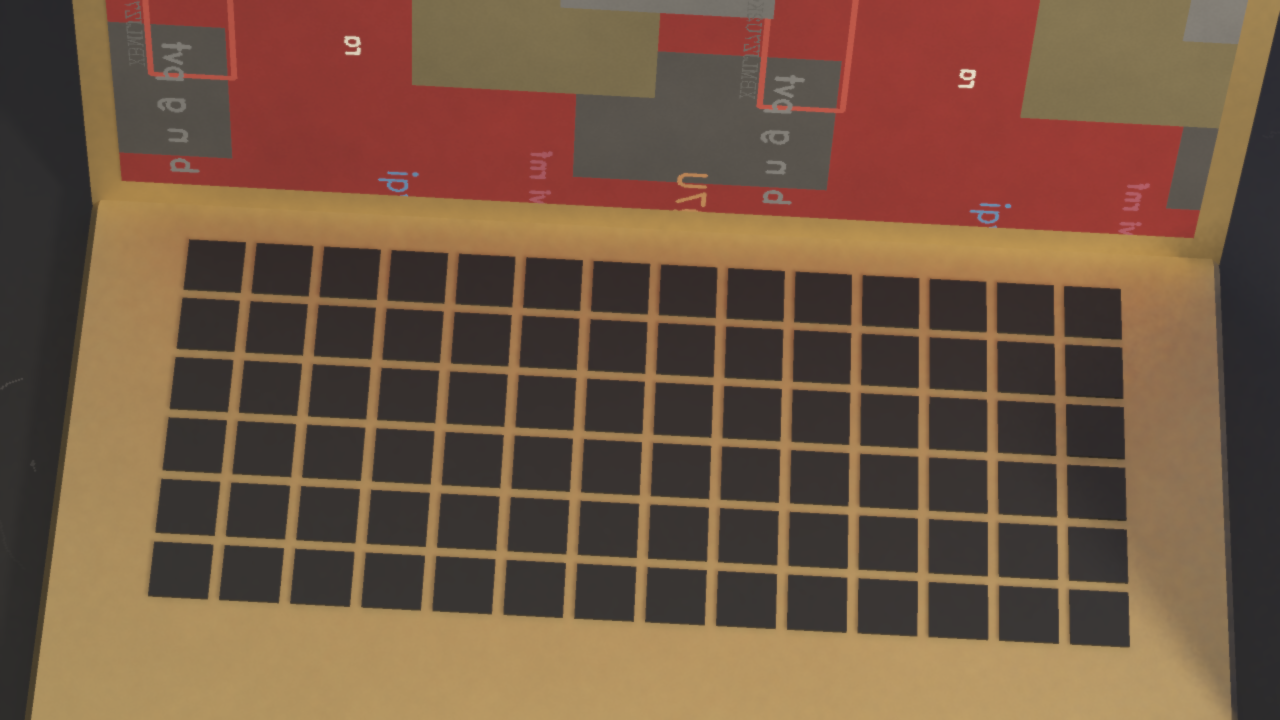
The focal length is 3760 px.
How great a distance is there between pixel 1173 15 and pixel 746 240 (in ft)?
0.47

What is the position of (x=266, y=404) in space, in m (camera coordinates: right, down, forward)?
(-0.103, 0.012, 1.032)

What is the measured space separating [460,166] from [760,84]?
0.09 metres

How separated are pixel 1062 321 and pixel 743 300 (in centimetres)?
9.0

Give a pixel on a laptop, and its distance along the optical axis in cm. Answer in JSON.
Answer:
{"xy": [650, 361], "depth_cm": 104.4}

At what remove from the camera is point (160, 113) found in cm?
103.6

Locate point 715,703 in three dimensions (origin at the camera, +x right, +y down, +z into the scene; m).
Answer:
(0.020, 0.091, 0.994)

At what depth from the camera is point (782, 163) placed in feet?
3.42

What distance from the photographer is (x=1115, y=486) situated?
1029 mm

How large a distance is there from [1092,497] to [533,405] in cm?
15.5

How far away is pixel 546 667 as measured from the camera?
998mm

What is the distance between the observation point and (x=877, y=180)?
41.19 inches

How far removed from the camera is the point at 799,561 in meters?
1.01

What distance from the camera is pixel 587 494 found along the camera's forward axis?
1.02 meters

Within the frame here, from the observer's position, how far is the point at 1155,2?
99.2cm
